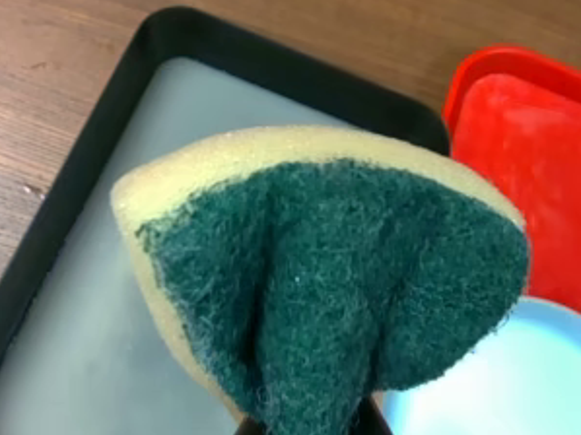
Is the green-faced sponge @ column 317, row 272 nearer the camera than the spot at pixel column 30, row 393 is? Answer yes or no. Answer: yes
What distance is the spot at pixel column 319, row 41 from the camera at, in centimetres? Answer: 41.5 centimetres.
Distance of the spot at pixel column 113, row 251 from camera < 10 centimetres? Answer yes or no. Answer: no
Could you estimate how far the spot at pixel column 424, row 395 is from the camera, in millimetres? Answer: Around 345 millimetres.
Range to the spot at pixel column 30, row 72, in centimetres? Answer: That's 37.3 centimetres.
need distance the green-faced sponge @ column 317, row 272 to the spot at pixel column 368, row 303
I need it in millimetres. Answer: I'd say 9 millimetres.
